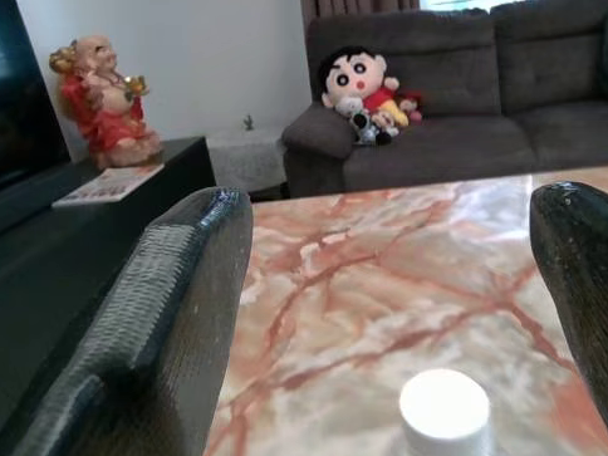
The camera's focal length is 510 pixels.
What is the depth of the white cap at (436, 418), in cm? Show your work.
Actual size: about 3.0 cm
Edges: (402, 418), (489, 418)
Size in the image = 489 - 402 = 87 px
Depth = focal length * actual size / size in the image = 510 * 3.0 / 87 = 17.6 cm
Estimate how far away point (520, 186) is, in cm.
67.7
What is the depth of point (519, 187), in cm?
67.3
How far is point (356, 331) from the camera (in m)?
0.44
